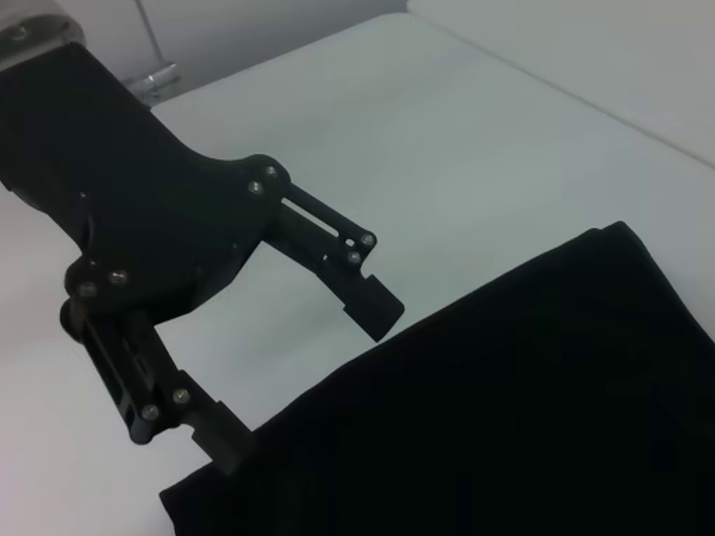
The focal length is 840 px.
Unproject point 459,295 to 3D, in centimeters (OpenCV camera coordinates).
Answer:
(5.4, 1.5, 44.4)

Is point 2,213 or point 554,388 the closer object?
point 554,388

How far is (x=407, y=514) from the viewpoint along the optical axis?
1.144 ft

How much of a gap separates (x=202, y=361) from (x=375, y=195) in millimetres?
161

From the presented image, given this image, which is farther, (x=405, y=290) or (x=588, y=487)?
(x=405, y=290)

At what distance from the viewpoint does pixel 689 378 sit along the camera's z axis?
0.37 m

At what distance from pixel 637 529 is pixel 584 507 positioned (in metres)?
0.02

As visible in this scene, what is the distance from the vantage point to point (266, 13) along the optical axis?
779mm

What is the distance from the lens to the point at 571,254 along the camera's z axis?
0.45 metres

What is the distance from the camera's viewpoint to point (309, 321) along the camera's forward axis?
1.488ft

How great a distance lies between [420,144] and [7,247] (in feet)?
0.95

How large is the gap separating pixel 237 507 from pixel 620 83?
387mm

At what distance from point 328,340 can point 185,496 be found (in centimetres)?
10.5

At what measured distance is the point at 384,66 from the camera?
68.6cm

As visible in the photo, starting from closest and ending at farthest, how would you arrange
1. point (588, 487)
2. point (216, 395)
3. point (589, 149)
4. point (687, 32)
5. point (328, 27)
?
point (588, 487)
point (216, 395)
point (589, 149)
point (687, 32)
point (328, 27)

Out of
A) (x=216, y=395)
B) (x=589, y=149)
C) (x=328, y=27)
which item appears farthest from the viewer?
(x=328, y=27)

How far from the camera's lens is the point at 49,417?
1.462 ft

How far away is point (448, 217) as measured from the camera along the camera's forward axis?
0.50m

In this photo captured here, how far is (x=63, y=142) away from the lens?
26.8cm

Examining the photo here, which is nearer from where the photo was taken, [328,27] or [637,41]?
[637,41]

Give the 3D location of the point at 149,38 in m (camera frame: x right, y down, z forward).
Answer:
(-0.181, -0.200, 0.751)

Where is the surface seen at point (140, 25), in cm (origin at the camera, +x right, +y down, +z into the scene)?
(-18.6, -20.8, 74.2)

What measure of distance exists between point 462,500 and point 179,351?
0.604 ft
